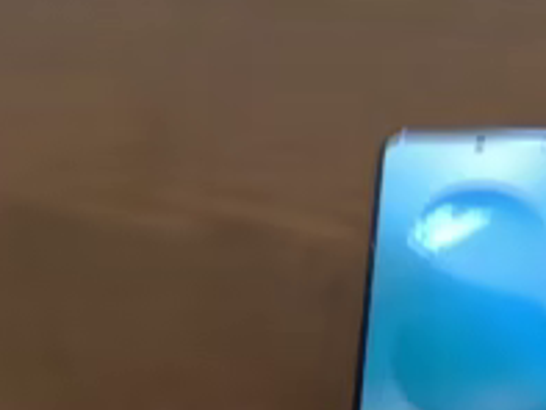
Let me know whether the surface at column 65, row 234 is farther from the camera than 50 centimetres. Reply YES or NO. NO
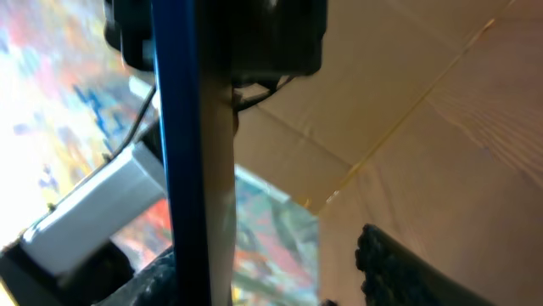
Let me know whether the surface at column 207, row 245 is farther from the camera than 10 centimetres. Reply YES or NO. NO
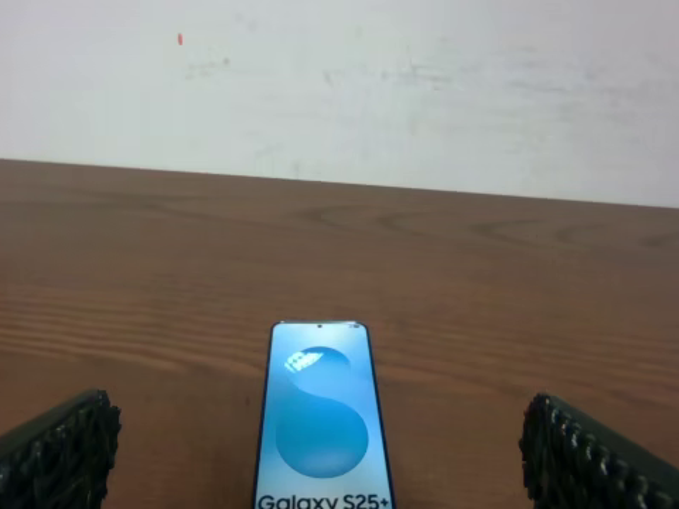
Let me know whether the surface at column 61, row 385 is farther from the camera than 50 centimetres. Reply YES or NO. NO
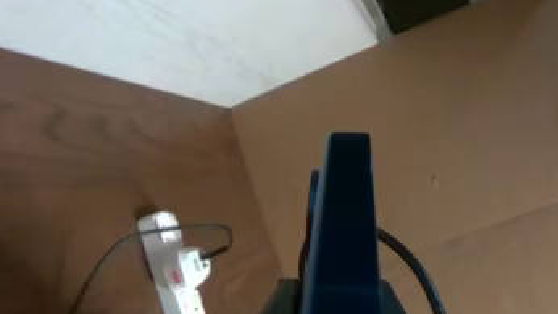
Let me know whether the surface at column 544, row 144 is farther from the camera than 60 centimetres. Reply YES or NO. YES
